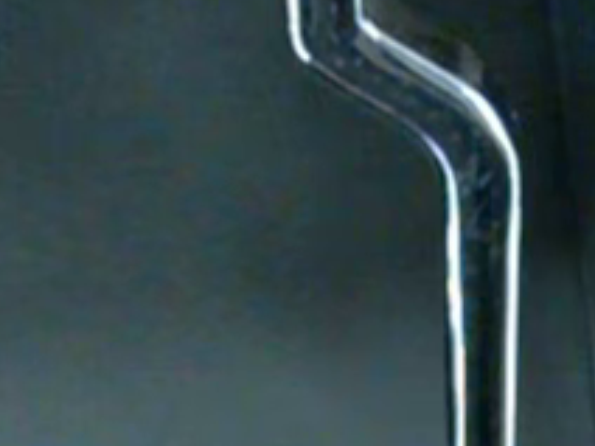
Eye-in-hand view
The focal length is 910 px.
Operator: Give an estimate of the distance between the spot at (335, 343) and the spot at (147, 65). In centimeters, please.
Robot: 5.2 cm
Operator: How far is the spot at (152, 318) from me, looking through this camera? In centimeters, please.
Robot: 14.7 cm
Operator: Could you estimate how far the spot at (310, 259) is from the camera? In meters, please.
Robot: 0.151 m
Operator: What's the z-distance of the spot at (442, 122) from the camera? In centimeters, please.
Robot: 7.7 cm
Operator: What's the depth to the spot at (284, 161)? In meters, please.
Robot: 0.152 m
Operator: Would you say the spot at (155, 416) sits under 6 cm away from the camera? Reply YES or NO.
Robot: NO
